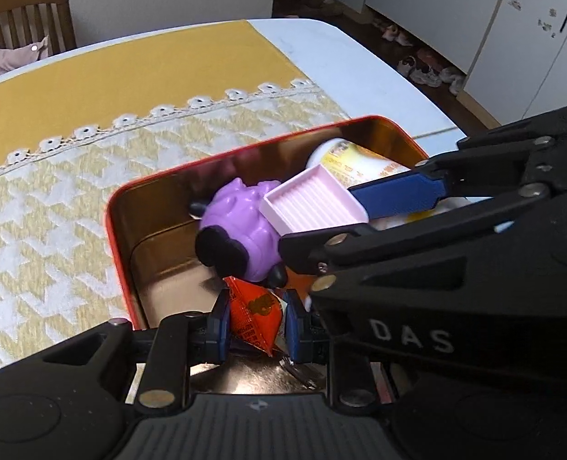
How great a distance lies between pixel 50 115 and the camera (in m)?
0.259

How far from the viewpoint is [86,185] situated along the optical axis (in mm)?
224

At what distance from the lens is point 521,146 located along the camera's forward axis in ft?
0.319

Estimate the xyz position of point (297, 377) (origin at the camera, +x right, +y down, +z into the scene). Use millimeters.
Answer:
(8, 79, 173)

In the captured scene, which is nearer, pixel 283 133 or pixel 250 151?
pixel 250 151

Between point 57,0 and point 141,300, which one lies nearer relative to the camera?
point 141,300

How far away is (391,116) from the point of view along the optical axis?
322 millimetres

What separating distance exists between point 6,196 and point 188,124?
0.167m

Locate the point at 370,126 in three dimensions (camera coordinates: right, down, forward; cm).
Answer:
(5.8, -6.7, 21.2)

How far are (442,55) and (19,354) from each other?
2263 millimetres

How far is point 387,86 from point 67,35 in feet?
2.550

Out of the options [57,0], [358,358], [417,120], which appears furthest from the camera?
[57,0]

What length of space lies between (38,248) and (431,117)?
0.383 meters

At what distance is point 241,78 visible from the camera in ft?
1.038

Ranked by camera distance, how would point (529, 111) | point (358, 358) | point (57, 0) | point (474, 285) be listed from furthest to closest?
1. point (529, 111)
2. point (57, 0)
3. point (358, 358)
4. point (474, 285)

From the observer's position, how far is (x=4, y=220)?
196 mm

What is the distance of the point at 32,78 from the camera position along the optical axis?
0.291m

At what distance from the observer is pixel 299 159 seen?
0.206 meters

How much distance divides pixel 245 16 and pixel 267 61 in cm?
92.3

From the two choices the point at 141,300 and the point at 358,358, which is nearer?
the point at 358,358

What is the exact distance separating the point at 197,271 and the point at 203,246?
1.52 inches

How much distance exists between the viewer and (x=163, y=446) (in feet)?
0.153

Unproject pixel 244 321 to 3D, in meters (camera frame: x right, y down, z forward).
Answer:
(-0.014, 0.033, 0.119)
